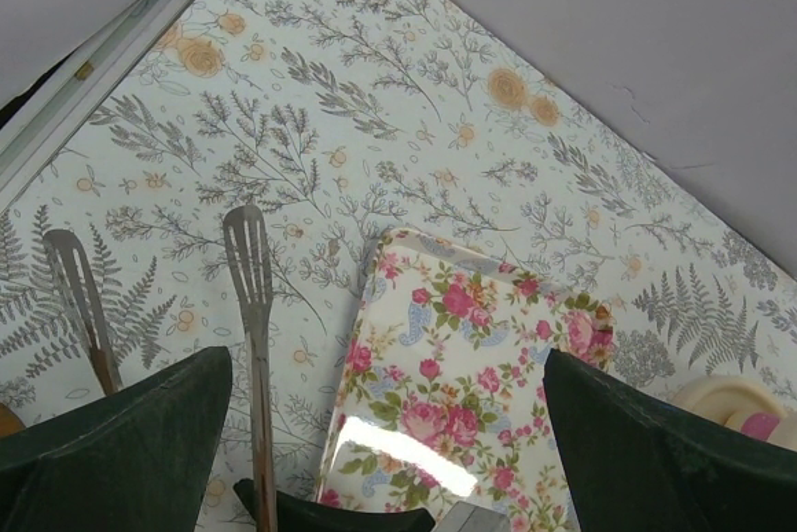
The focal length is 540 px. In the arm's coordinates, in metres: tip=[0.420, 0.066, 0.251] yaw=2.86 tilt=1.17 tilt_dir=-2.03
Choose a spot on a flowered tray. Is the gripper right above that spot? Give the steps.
Flowered tray: pixel (439, 424)
Spot straight below the gripper: (264, 405)
Offset right in the picture ~ 0.125 m
Offset up in the picture ~ -0.010 m
Picture right, in the arm's axes = (cos(yaw), sin(yaw)) = (cos(2.86), sin(2.86)) = (-0.961, 0.278)
Picture up, in the arm's axes = (-sin(yaw), cos(yaw)) = (-0.278, -0.961)
Move = offset right * picture right + offset up * picture up = 0.125 * (-0.961, 0.278) + (-0.010) * (-0.278, -0.961) = (-0.117, 0.044) m
Target = tip + move = (0.420, 0.066) + (-0.117, 0.044) = (0.303, 0.110) m
Distance to move = sqrt((-0.117)**2 + 0.044**2) = 0.125 m
Lined up (within 0.02 m)? 0.125 >= 0.02, so no
